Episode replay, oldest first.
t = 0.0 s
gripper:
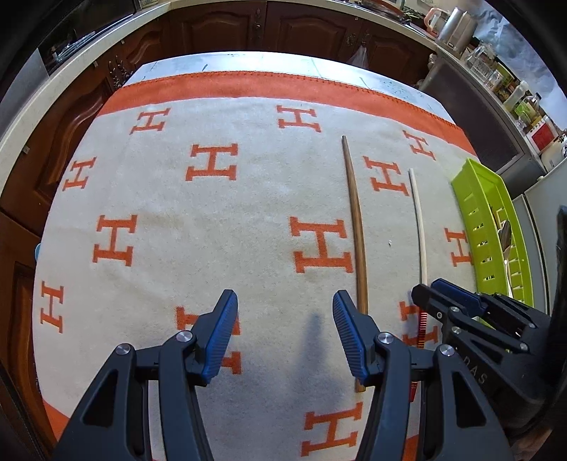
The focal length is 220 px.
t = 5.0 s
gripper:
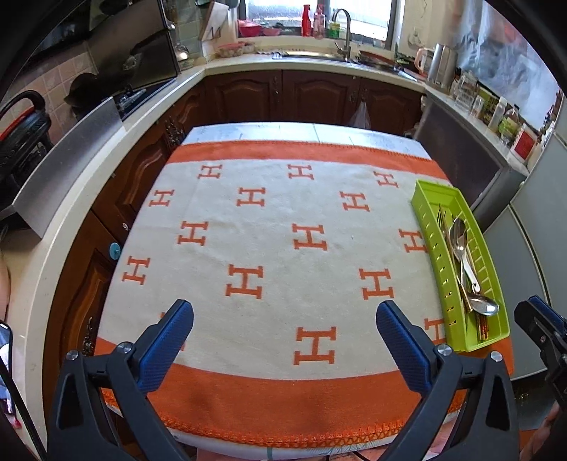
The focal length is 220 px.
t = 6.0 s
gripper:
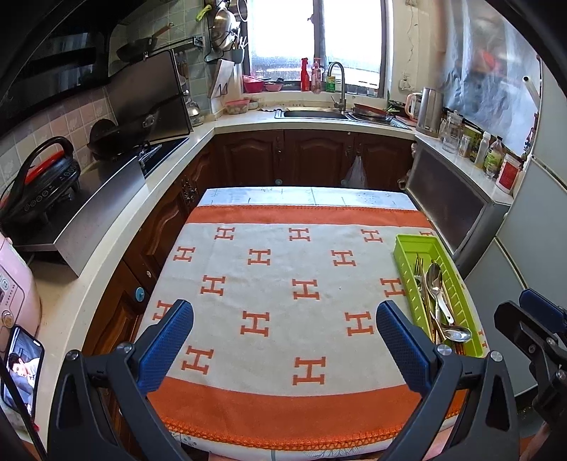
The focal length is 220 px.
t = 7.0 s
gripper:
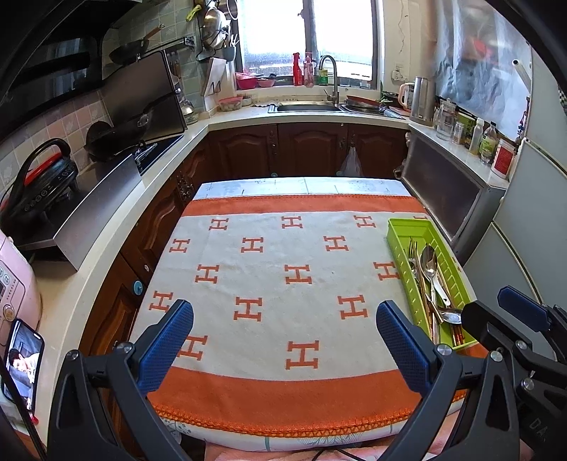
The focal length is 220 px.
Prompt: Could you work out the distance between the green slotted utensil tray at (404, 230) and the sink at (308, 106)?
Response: 43.3 in.

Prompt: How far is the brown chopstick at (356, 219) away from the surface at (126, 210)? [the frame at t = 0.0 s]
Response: 7.9 in.

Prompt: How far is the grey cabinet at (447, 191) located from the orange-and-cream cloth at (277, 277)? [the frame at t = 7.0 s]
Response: 33.5 in.

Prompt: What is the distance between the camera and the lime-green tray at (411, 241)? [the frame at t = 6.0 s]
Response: 16.9 in.

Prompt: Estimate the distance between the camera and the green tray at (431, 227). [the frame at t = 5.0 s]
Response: 11.4 in.

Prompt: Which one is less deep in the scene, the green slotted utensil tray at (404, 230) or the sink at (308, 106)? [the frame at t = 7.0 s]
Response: The green slotted utensil tray.

